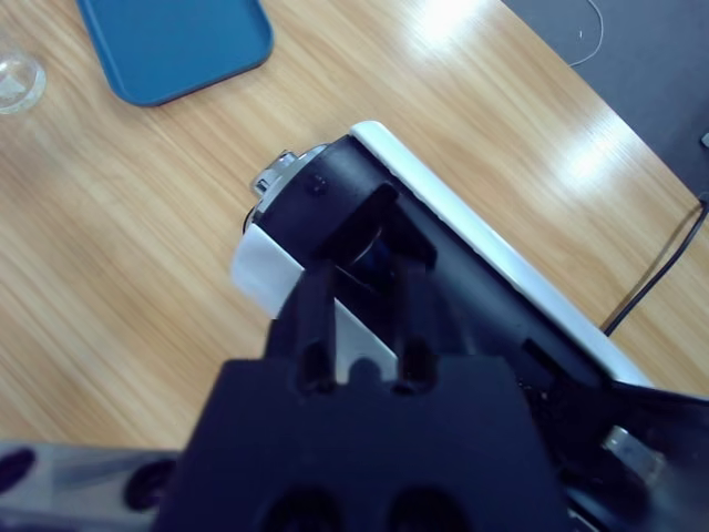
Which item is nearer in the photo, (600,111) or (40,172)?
(40,172)

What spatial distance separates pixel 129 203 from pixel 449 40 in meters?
0.385

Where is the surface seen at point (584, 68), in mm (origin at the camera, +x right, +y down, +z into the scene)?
(867, -839, 1272)

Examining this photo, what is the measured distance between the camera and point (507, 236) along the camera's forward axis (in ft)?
1.173

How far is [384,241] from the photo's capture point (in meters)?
0.119

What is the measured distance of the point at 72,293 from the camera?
307 millimetres

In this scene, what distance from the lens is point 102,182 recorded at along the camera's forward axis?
0.318 meters

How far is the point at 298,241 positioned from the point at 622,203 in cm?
41.7

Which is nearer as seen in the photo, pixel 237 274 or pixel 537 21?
pixel 237 274

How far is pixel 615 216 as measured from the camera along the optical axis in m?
0.372

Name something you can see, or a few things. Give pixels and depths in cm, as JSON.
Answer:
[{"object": "blue tray", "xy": [177, 45], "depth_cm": 33.3}]

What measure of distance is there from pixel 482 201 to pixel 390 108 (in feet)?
0.466

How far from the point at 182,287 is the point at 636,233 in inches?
19.46

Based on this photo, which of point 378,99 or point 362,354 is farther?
point 378,99

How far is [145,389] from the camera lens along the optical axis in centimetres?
30.7

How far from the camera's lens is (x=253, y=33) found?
0.343m

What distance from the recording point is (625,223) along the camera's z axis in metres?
0.372

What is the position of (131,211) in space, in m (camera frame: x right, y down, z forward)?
(-0.226, -0.068, 0.319)
